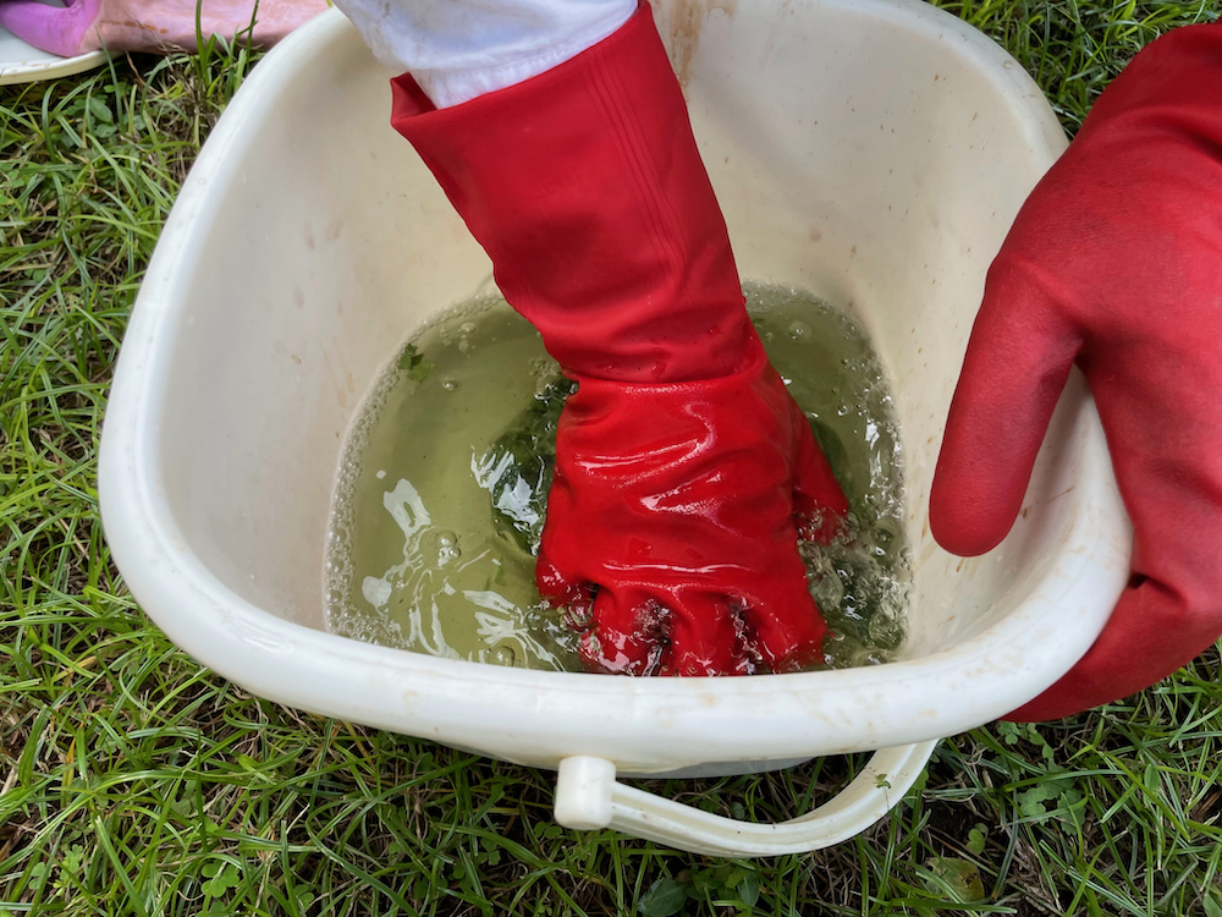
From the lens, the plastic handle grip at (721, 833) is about 38.3 centimeters away.
